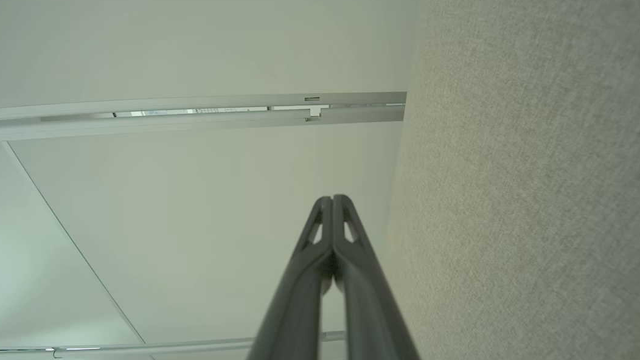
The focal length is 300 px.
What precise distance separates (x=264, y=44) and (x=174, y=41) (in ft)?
0.618

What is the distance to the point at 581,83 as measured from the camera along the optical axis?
0.135 m

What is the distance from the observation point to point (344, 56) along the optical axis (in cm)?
67.1

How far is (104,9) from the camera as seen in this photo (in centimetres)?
58.3

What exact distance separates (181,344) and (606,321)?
1407 mm

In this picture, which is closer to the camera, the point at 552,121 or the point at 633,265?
the point at 633,265

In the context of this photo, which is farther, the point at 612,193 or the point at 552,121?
the point at 552,121

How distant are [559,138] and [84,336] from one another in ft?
5.049

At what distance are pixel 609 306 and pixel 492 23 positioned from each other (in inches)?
7.00

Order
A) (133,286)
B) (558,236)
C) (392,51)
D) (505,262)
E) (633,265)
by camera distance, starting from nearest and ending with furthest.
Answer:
(633,265) < (558,236) < (505,262) < (392,51) < (133,286)

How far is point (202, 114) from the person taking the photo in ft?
2.329

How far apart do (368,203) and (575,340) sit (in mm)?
741

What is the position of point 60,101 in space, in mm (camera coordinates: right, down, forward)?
(-590, -178, 672)

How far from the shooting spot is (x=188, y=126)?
0.727 m

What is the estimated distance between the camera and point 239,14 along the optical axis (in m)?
0.610

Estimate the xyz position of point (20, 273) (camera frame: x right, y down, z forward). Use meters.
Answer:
(-0.948, 0.297, 0.918)

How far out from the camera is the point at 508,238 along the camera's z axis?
0.616 feet

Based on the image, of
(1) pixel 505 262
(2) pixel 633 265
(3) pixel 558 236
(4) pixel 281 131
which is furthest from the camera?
(4) pixel 281 131

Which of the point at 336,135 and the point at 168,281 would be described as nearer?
the point at 336,135

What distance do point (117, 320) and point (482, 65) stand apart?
1.351 meters

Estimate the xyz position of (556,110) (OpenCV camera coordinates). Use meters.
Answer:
(0.121, -0.035, 0.150)

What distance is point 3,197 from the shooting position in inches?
30.32

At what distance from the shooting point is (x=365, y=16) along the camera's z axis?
2.053 ft
